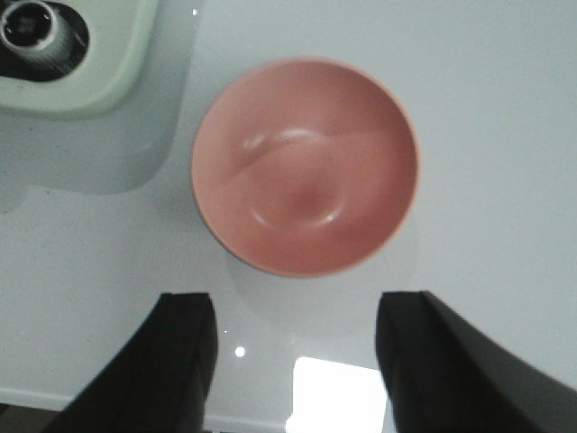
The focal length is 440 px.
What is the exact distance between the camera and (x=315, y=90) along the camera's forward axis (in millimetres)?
292

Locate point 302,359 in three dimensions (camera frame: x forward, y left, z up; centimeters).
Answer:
(30.6, -1.1, -10.5)

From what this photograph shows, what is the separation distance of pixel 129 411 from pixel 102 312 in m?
0.252

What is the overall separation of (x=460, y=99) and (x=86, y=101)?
25.9cm

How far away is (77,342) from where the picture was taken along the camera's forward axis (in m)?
0.301

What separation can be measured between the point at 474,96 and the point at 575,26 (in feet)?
0.334

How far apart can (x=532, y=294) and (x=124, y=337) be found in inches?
11.25

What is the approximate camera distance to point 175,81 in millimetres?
328

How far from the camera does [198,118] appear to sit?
0.326 metres

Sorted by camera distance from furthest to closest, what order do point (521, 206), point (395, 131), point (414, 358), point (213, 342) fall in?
point (521, 206) > point (395, 131) > point (213, 342) > point (414, 358)

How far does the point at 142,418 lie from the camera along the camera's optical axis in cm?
7.4

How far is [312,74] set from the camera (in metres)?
0.280

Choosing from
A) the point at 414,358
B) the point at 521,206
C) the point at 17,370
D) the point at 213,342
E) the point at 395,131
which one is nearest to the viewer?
the point at 414,358

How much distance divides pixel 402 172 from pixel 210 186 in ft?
0.393

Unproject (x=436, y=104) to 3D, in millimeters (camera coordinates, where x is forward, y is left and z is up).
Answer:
(334, -113, 76)

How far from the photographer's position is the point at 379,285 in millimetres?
315

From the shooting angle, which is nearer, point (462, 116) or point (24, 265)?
point (24, 265)

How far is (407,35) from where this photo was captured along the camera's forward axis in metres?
0.341

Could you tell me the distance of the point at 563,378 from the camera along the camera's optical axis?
311mm

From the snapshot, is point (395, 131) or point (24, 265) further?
point (24, 265)

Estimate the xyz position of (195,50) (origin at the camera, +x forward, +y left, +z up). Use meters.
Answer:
(0.332, 0.067, 0.115)

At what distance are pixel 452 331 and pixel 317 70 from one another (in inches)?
8.60

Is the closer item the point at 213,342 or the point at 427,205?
the point at 213,342
